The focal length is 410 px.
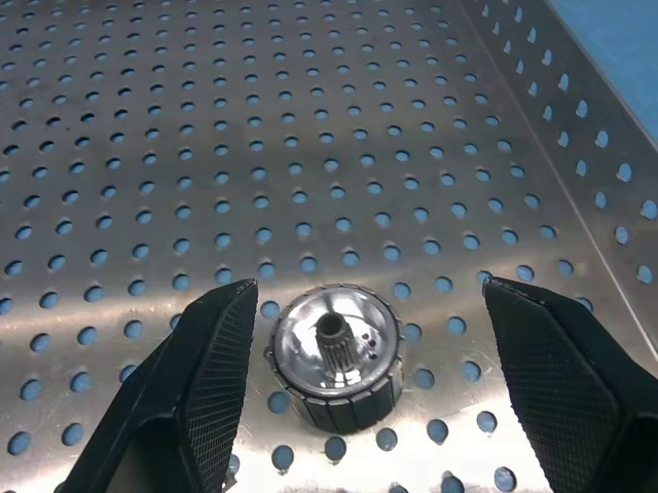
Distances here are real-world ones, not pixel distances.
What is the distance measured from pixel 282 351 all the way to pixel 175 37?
0.205 metres

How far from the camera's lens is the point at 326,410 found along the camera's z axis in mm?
109

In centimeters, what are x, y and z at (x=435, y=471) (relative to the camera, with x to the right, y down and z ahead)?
(3.5, 6.9, 12.3)

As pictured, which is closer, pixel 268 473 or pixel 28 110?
pixel 268 473

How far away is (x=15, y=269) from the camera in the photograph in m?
0.159

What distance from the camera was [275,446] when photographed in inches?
4.90

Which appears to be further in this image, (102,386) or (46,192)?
(46,192)

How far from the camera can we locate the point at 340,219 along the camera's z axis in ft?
0.552

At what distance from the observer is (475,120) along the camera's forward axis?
0.197 metres

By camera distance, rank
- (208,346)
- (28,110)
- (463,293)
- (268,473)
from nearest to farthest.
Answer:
(208,346) < (268,473) < (463,293) < (28,110)

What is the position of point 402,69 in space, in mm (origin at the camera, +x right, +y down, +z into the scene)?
(43, -95, 216)

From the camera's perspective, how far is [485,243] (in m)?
0.163

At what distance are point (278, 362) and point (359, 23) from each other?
209 millimetres

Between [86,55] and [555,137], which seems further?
[86,55]

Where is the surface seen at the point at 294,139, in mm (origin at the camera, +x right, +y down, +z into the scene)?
(-13, -51, 192)

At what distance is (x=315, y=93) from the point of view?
0.209 metres

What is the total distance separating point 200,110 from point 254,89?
2.9cm

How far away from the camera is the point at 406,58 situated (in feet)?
0.725

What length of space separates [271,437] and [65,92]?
0.659 ft

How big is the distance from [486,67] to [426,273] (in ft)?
0.439

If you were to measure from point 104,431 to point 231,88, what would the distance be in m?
0.186

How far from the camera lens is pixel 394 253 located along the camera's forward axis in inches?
6.34

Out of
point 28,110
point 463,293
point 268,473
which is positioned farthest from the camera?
point 28,110
